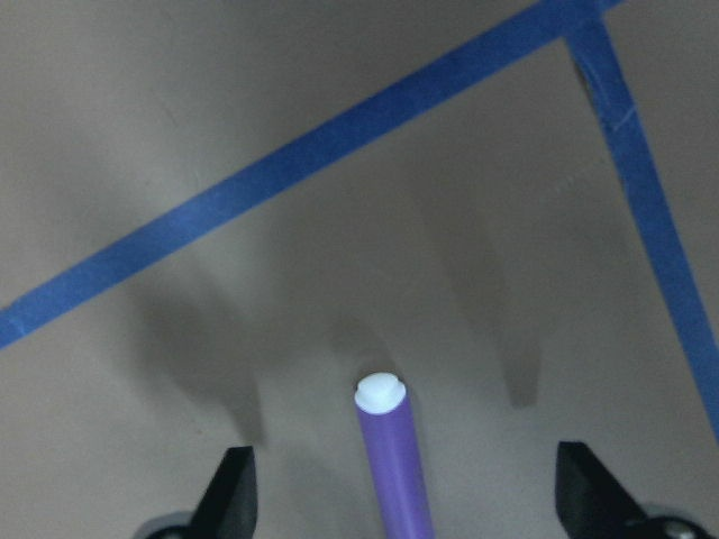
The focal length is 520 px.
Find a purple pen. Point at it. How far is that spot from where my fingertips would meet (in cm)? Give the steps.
Where the fingertips would meet: pixel (402, 458), depth ≈ 16.0 cm
Purple pen: pixel (380, 398), depth ≈ 15.0 cm
Ahead = object depth − fingertip depth = 15.0 − 16.0 = -1.0 cm
Right of the fingertips ≈ -0.7 cm
Down from the fingertips ≈ -2.1 cm
Total distance = √(ahead² + right² + down²) = √((-1.0)² + (-0.7)² + (-2.1)²) = 2.4 cm
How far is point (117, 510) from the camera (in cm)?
16.8
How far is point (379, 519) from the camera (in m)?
0.174
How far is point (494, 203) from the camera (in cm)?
14.2
